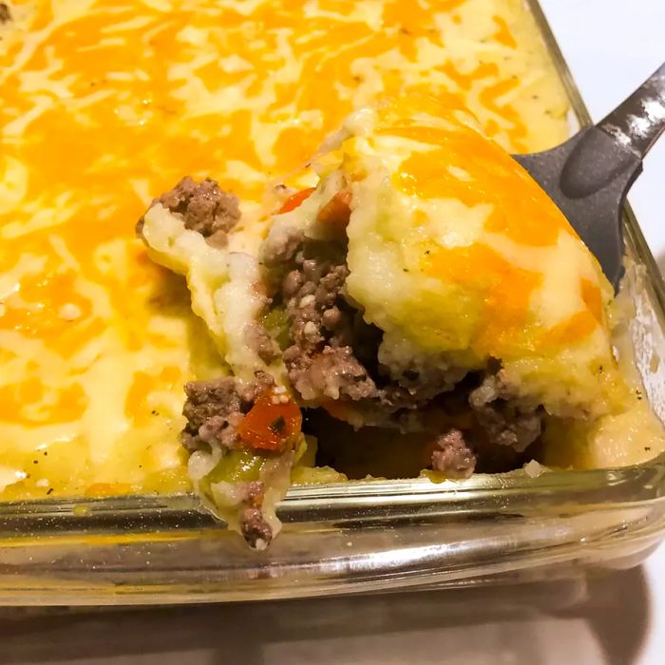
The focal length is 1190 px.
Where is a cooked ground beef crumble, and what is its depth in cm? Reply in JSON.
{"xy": [202, 208], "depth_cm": 33.1}
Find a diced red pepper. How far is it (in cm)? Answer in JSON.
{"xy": [271, 423], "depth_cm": 28.2}
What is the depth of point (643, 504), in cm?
27.9
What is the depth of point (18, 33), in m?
0.40
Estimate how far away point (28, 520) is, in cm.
27.2
